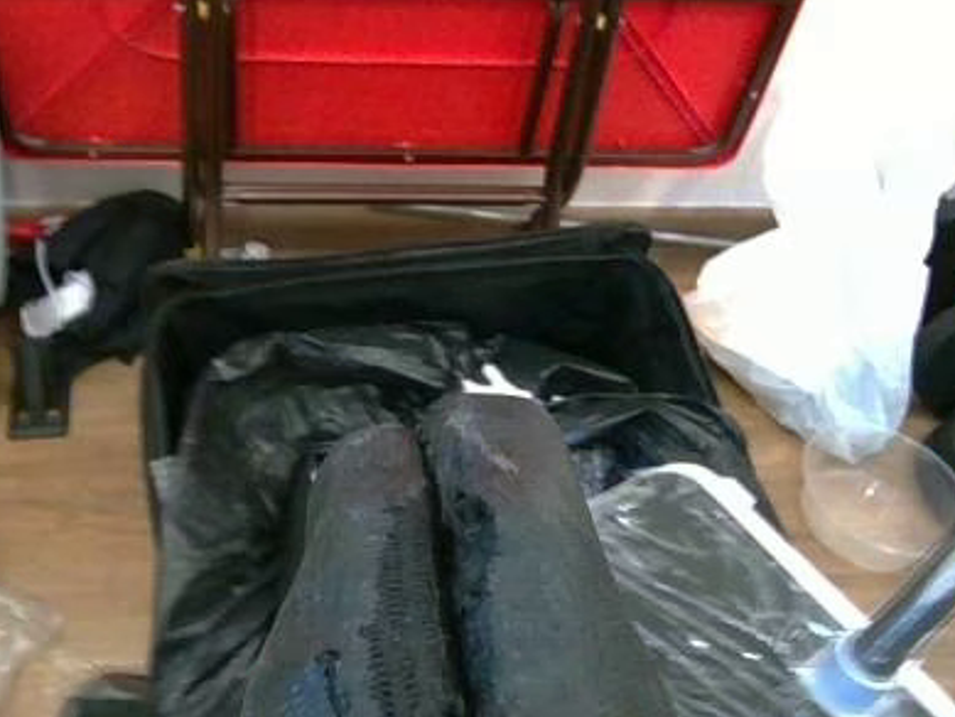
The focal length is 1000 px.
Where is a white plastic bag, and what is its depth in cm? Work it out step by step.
Location: (801, 310)
Edges: (781, 420), (856, 122)
Size in pixels = √((856 - 781)² + (420 - 122)²) = 307 px
Actual size ≈ 34.6 cm
Distance from the camera = focal length · actual size / size in pixels = 1000 · 34.6 / 307 = 112.7 cm
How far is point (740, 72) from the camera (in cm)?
108.8
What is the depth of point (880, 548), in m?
1.022
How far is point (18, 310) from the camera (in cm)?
113.7
